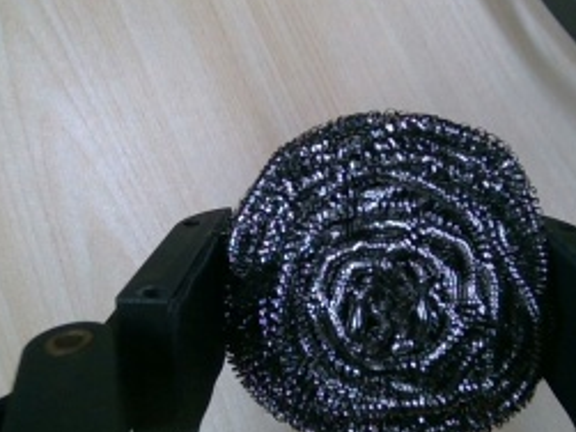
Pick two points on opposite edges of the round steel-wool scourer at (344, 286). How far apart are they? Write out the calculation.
Actual size ≈ 4.4 cm
Endpoints: (232, 286), (542, 286)
Size in pixels = 542 - 232 = 310 px
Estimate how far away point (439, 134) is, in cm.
6.9
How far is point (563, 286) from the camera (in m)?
0.075
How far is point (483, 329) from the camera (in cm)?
6.6
